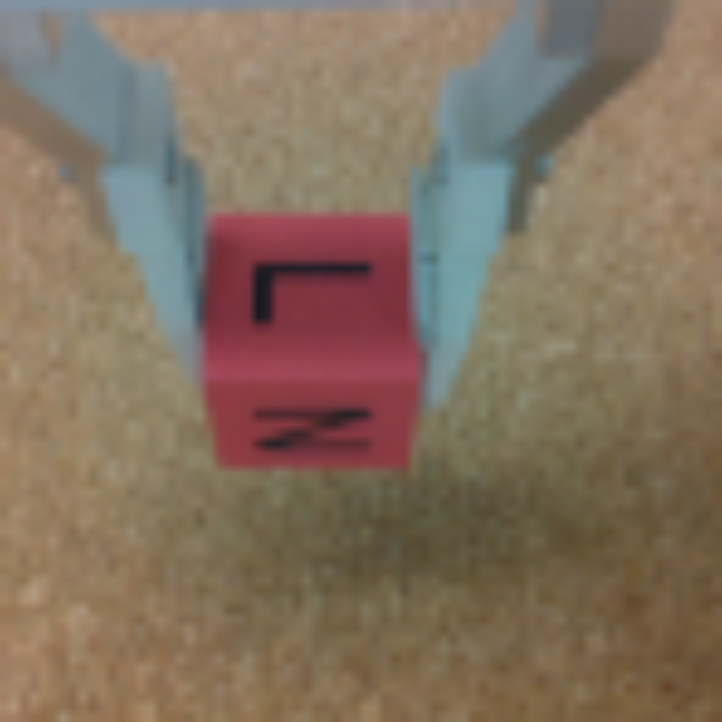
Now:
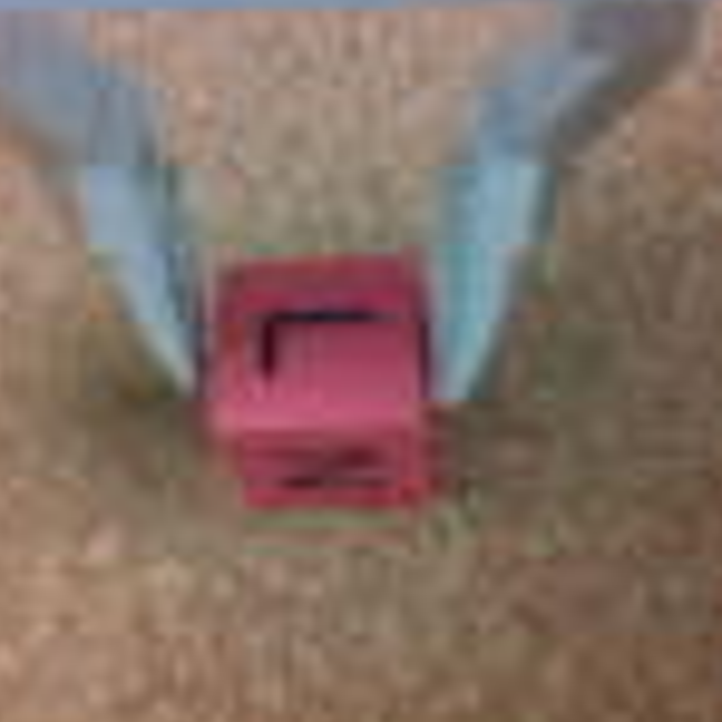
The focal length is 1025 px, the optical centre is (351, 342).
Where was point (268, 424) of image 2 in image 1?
moved
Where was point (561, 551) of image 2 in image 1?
[383, 613]
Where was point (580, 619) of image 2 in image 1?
[390, 667]
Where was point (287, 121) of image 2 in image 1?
hidden
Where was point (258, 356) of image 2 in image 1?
moved
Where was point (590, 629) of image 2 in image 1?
[396, 675]
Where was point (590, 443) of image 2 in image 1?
[418, 529]
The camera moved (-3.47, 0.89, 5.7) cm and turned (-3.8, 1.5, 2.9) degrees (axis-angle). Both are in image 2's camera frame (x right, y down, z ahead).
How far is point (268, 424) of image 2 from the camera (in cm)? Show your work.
In image 1: it moved, so can't triangulate
Estimated depth: about 16.6 cm
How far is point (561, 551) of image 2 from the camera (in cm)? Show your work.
In image 1: (383, 613)
Lens distortion: small
Corrected for the turn = (383, 613) rotated by (3.8, -1.5, -2.9) degrees = (368, 540)
Parallax in x = 368 - 561 = -193 px
Pixels from centre = 368 - 351 = 17 px
Depth = (focal length * move right - pixels from centre * move ahead) / parallax = (1025 * (-3.47) - 17 * 5.7) / (-193) = (-3556.75 - 96.9) / (-193) = -3653.65 / (-193) = 18.9 cm
